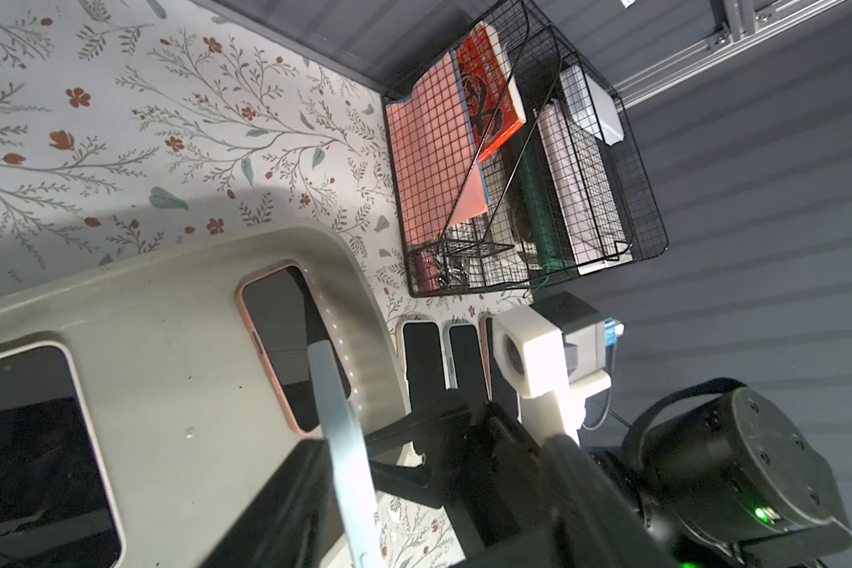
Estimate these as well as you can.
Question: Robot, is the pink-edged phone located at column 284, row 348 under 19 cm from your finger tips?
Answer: No.

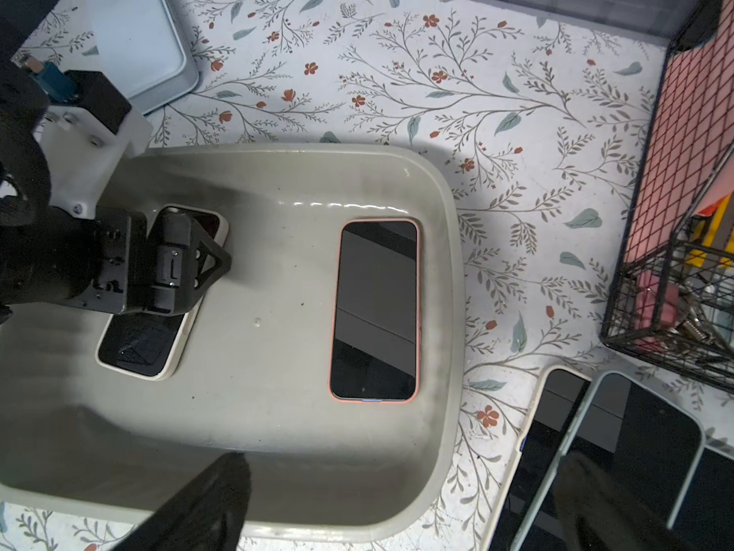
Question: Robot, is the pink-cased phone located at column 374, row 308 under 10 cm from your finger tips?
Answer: No.

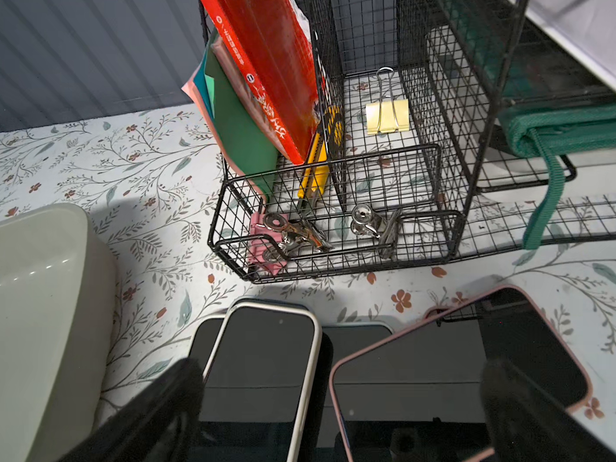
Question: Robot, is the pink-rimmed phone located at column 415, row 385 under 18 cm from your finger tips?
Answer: Yes.

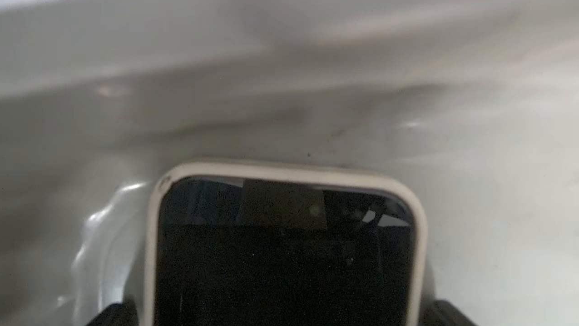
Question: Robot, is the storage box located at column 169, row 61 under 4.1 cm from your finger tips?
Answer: No.

